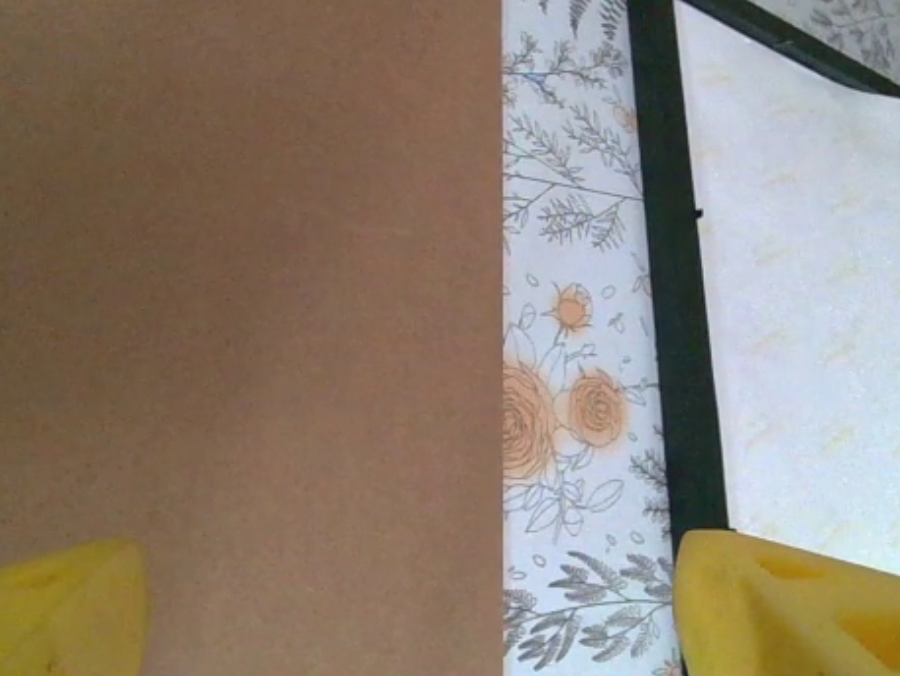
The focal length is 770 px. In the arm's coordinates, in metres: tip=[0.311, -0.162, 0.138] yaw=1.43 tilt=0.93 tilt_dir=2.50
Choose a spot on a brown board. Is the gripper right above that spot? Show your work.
Brown board: at (128, 97)
Spot straight below the gripper: (151, 563)
Gap right in the image: about -0.019 m
Gap up in the image: about 0.126 m
Image right, in the arm's axes = (cos(yaw), sin(yaw)) = (cos(1.43), sin(1.43)) = (0.140, 0.990)
Image up, in the arm's axes = (-sin(yaw), cos(yaw)) = (-0.990, 0.140)
Move = gap right * image right + gap up * image up = -0.019 * (0.140, 0.990) + 0.126 * (-0.990, 0.140) = (-0.127, -0.001) m
New position = tip + move = (0.311, -0.162) + (-0.127, -0.001) = (0.184, -0.163) m
Distance to move = sqrt((-0.127)^2 + (-0.001)^2) = 0.127 m
Lined up (within 0.02 m)? 0.127 >= 0.02, so no
